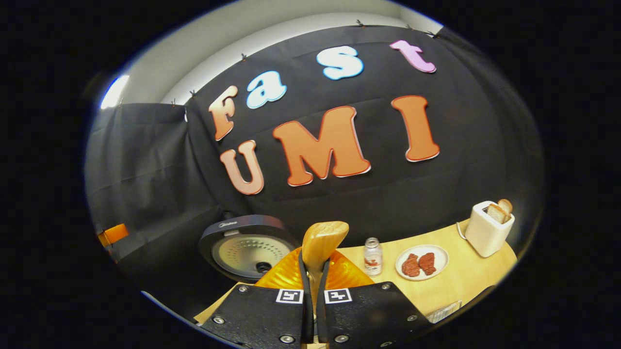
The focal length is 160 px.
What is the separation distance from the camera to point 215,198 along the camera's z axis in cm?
93.7

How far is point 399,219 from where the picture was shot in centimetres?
60.0

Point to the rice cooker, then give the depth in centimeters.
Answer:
[245, 245], 27.4 centimeters

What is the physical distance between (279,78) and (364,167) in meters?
0.627

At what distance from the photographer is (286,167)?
2.296 ft

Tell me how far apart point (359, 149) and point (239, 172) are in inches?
25.68

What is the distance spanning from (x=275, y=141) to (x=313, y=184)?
285 millimetres

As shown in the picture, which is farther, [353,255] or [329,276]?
[353,255]

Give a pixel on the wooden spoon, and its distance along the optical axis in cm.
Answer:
(322, 242), 10.2 cm

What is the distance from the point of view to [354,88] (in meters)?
0.523

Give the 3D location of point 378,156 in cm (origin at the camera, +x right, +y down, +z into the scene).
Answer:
(27.0, -9.5, 57.1)

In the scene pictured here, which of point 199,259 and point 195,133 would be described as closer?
point 199,259

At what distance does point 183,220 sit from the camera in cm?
64.1

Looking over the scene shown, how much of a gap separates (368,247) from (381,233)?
28.7 centimetres

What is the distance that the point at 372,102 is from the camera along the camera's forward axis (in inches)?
20.38

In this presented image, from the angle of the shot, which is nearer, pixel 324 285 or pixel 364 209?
pixel 324 285

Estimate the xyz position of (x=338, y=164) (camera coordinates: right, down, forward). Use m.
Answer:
(0.114, -0.064, 0.622)

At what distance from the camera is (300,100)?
602 mm

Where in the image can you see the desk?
[461,276]

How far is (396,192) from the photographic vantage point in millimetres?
582
